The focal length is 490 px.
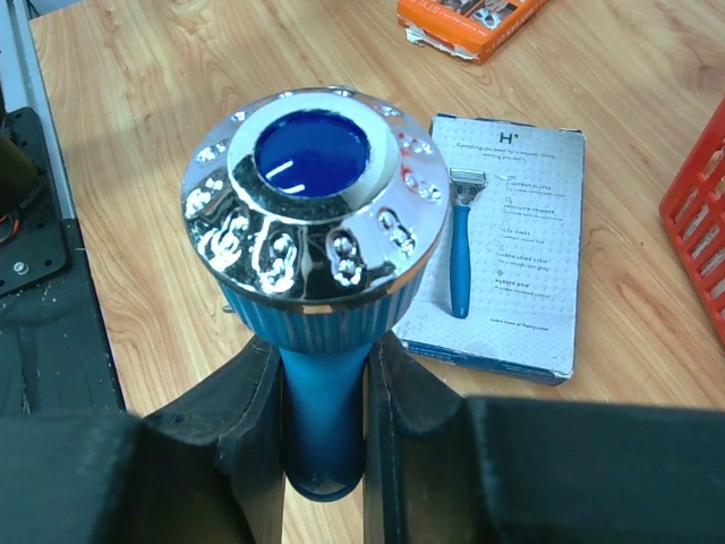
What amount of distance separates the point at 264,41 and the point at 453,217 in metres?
0.288

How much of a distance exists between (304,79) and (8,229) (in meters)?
0.294

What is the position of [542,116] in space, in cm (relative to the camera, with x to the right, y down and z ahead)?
(15.3, -13.4, 42.9)

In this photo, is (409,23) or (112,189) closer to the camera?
(112,189)

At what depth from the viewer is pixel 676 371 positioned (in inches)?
13.13

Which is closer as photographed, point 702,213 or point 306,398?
point 306,398

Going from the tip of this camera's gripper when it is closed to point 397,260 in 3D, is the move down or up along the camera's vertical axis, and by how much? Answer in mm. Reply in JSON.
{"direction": "up", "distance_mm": 19}

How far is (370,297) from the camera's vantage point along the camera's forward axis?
0.064 metres

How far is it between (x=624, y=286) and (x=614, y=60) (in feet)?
0.736

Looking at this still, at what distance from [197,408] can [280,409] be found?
1.3cm

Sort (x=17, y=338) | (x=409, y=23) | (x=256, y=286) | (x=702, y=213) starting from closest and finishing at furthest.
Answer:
(x=256, y=286), (x=702, y=213), (x=17, y=338), (x=409, y=23)

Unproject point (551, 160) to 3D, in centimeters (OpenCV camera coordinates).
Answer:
(13.8, -8.2, 36.7)

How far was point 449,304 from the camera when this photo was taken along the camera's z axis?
1.065ft

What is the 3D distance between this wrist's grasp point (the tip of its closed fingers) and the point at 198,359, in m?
0.228

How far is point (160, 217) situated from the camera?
0.400 metres

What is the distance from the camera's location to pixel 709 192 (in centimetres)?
31.0

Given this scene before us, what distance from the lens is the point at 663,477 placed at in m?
0.034

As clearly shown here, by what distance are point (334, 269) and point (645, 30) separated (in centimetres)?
53.3

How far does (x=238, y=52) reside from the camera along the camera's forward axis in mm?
481

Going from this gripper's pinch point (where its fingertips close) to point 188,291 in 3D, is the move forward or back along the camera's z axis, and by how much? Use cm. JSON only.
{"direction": "forward", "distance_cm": 22.2}

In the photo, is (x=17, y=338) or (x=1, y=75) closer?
(x=17, y=338)

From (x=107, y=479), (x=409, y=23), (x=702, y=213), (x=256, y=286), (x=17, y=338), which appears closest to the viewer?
(x=107, y=479)

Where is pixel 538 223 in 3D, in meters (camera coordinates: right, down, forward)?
(0.121, -0.033, 0.347)

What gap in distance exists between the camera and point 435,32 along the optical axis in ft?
1.503

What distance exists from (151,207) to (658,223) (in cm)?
40.5

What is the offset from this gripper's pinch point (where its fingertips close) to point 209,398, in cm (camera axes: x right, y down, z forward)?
(-0.7, 0.4, -7.0)

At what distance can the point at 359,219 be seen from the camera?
0.209 ft
